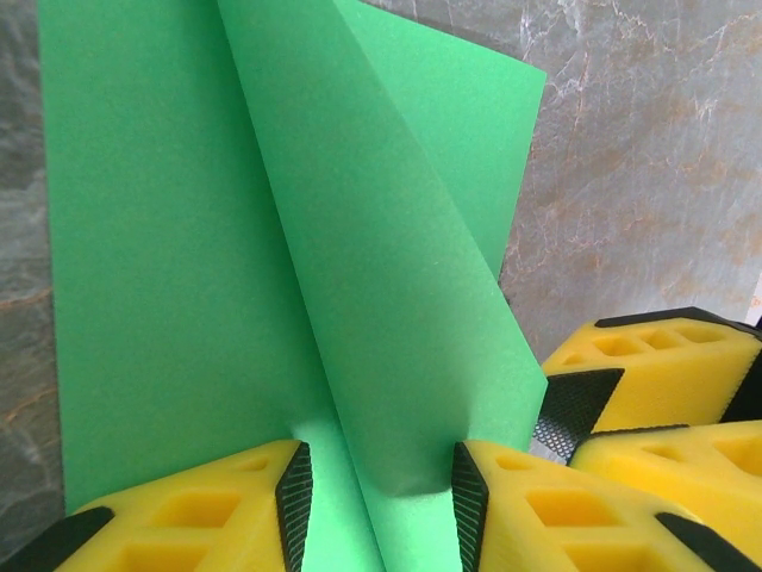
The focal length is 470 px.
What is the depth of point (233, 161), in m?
0.068
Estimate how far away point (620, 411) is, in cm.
11.8
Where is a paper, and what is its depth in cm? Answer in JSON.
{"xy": [207, 346], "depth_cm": 7.3}
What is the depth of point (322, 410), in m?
0.092
